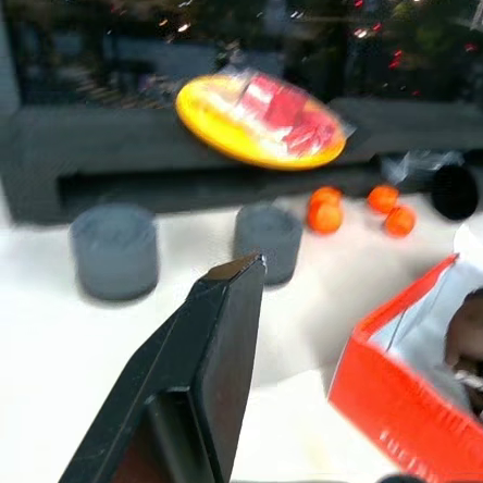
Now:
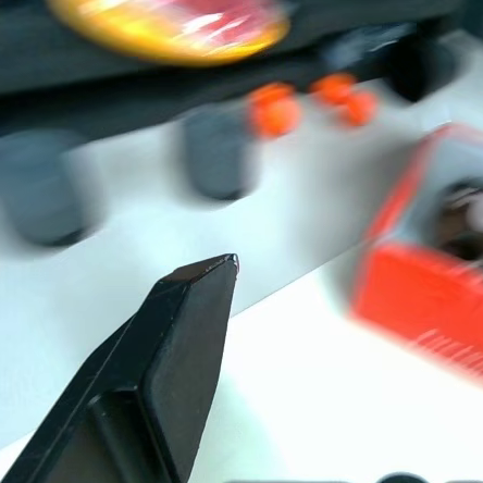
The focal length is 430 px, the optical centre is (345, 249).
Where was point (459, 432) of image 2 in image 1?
out of view
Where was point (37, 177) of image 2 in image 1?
[116, 244]
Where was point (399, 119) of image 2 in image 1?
[436, 234]
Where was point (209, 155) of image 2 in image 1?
[256, 246]
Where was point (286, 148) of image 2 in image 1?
[325, 247]
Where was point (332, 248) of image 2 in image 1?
[345, 347]
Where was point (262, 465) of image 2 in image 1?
out of view
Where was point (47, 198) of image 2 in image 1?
[118, 261]
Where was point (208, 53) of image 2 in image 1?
[279, 159]
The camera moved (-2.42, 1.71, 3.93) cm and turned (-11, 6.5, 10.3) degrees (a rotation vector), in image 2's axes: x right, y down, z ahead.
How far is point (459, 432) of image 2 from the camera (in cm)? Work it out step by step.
In image 1: out of view, so can't triangulate
Depth by eye ≈ 25.6 cm
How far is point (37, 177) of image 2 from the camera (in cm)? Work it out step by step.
In image 1: (116, 244)
Lens distortion: too large to triangulate
Depth by eye ≈ 28.2 cm
